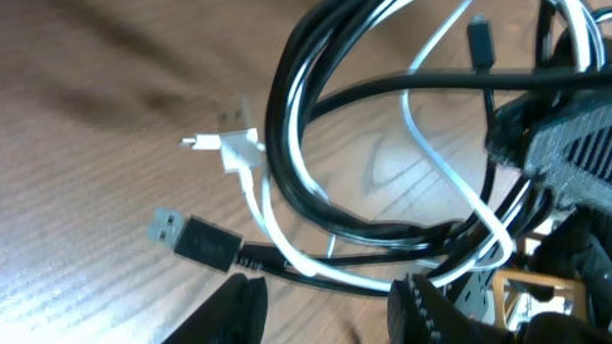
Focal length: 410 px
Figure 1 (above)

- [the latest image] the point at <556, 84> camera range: 11.6 cm
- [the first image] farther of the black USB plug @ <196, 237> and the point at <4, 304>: The point at <4, 304>
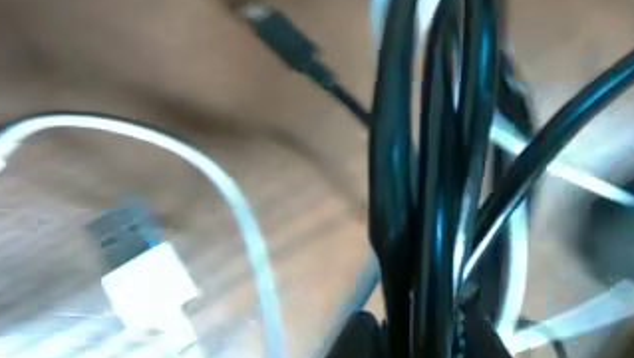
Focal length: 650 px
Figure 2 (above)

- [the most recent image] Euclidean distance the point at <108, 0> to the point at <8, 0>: 2.6 cm
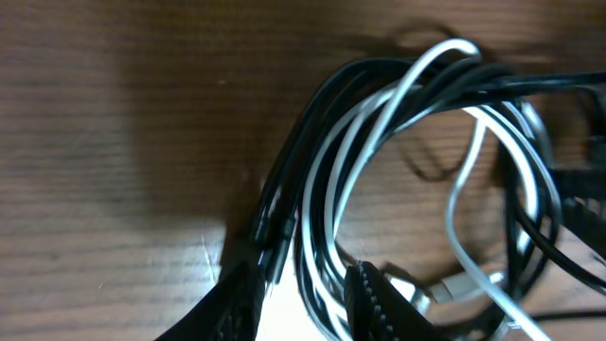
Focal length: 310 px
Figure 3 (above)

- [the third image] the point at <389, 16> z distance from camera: 10.8 cm
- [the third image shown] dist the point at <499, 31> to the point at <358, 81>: 6.2 cm
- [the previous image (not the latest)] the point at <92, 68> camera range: 20.3 cm
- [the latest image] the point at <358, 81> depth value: 10.9 cm
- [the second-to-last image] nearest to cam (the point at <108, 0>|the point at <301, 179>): The point at <108, 0>
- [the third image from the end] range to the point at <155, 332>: 24.0 cm
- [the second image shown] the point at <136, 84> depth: 21.0 cm
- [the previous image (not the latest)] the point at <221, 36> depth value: 22.5 cm
